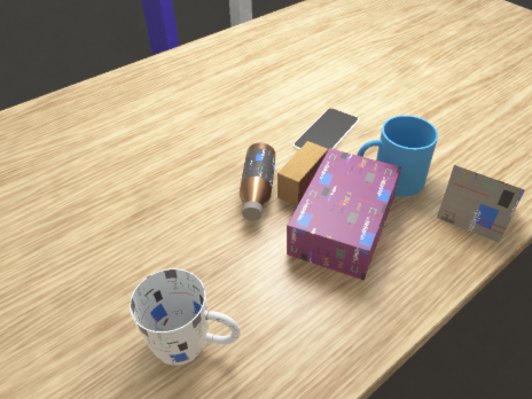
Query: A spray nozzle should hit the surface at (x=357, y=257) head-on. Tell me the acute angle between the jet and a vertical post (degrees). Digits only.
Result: 90
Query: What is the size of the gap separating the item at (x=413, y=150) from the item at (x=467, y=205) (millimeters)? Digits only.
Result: 41
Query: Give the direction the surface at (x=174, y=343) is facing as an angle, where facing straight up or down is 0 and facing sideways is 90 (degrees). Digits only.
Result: 87
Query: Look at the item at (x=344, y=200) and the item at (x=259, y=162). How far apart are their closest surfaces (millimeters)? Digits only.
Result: 56
